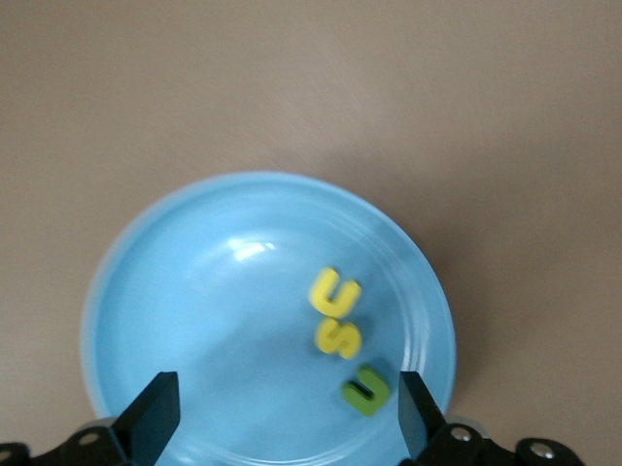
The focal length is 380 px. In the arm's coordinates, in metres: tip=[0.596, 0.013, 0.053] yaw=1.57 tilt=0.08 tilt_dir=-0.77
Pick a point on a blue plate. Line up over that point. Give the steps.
Blue plate: at (199, 290)
Going straight down, the gripper lands at: (301, 331)
Error right in the image ≈ -0.058 m
Error up in the image ≈ 0.024 m
Image right, in the arm's axes = (cos(yaw), sin(yaw)) = (cos(1.57), sin(1.57)) = (0.001, 1.000)
Image up, in the arm's axes = (-sin(yaw), cos(yaw)) = (-1.000, 0.001)
Move = error right · image right + error up · image up = -0.058 · (0.001, 1.000) + 0.024 · (-1.000, 0.001) = (-0.024, -0.058) m
Target = tip + move = (0.596, 0.013) + (-0.024, -0.058) = (0.572, -0.045) m
Length of the move = √((-0.024)² + (-0.058)²) = 0.063 m
Lined up to begin with (within 0.02 m)? 0.063 ≥ 0.02, so no
